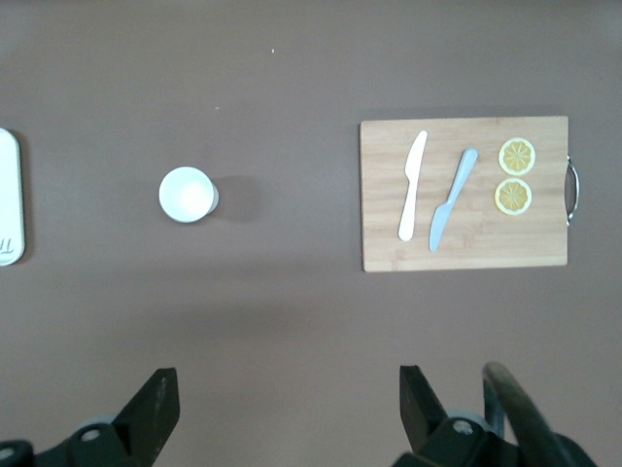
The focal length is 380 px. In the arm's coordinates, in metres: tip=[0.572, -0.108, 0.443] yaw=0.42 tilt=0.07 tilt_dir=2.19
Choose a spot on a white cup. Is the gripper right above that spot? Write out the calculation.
White cup: pixel (189, 195)
Where the gripper would land: (308, 260)
Gap right in the picture ≈ -0.164 m
Gap up in the picture ≈ 0.103 m
Picture right, in the arm's axes = (cos(yaw), sin(yaw)) = (cos(0.42), sin(0.42)) = (0.913, 0.408)
Picture up, in the arm's axes = (-sin(yaw), cos(yaw)) = (-0.408, 0.913)
Move = gap right × picture right + gap up × picture up = -0.164 × (0.913, 0.408) + 0.103 × (-0.408, 0.913) = (-0.192, 0.027) m
Goal = tip + move = (0.572, -0.108) + (-0.192, 0.027) = (0.380, -0.081) m
Distance to move = √((-0.192)² + 0.027²) = 0.194 m
Lined up (within 0.02 m)? 0.194 ≥ 0.02, so no
